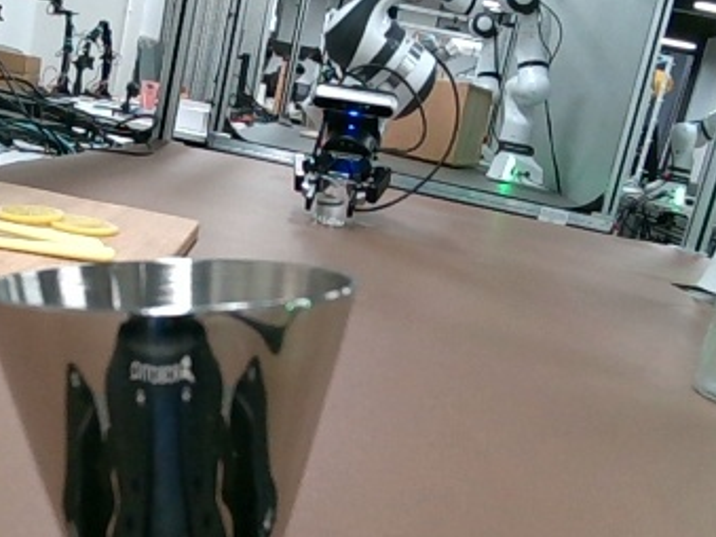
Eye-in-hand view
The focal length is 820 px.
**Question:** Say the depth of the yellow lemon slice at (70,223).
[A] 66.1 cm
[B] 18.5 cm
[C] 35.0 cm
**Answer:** [A] 66.1 cm

